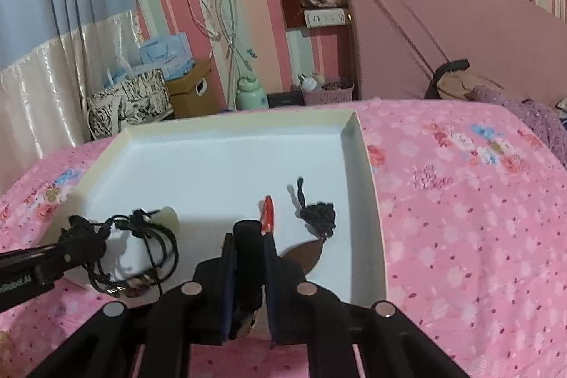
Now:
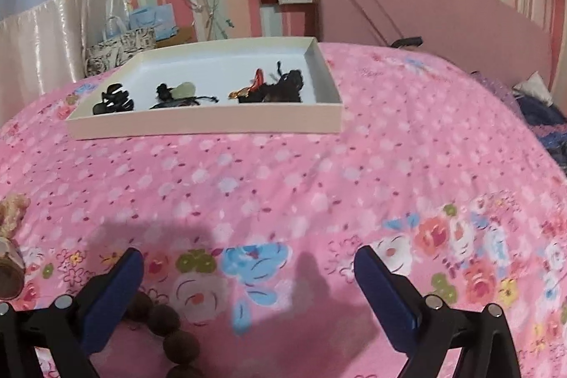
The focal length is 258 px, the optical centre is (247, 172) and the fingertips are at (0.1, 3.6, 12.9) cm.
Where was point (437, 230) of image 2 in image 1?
out of view
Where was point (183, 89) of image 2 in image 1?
[162, 217]
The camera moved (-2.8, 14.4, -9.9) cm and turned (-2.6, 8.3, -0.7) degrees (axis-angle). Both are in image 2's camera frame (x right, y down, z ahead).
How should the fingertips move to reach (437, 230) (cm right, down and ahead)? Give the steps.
Match in image 1: out of view, so can't triangulate
Depth ≈ 14.6 cm
Right of the camera ≈ 13.8 cm
Down from the camera ≈ 4.2 cm
From the fingertips = (right, down, depth) - fingertips = (13.8, 4.2, 14.6) - (0.1, 3.6, 12.9) = (13.7, 0.6, 1.7) cm
Would the fingertips close on that exact spot? no
